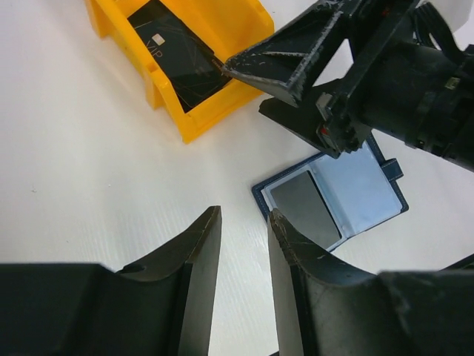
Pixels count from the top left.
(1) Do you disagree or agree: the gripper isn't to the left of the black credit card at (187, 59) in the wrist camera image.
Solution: Agree.
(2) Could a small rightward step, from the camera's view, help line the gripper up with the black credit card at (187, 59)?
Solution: No.
